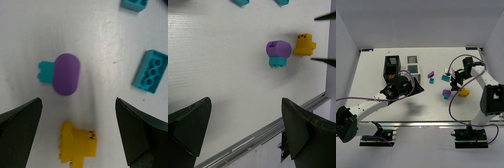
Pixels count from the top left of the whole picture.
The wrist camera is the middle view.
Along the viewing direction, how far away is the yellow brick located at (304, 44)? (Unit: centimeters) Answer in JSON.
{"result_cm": 40.3}

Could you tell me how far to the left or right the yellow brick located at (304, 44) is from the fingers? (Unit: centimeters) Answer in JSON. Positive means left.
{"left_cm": -16.1}

